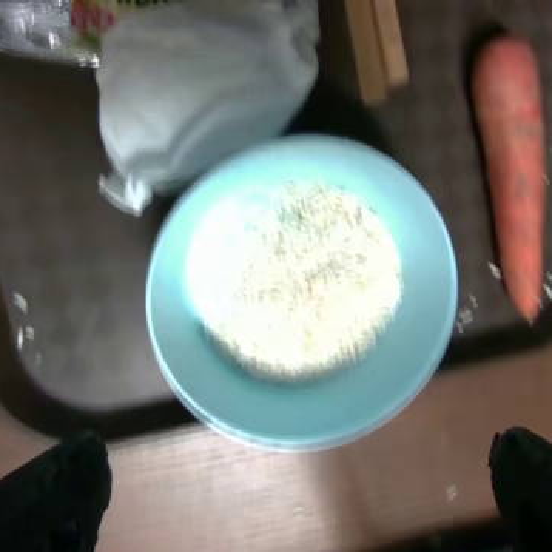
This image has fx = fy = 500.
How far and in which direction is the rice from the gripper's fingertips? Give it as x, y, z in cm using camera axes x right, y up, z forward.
(0.8, 2.6, 12.5)

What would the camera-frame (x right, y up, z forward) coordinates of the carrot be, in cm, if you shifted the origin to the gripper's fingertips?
(9.0, 11.2, 11.7)

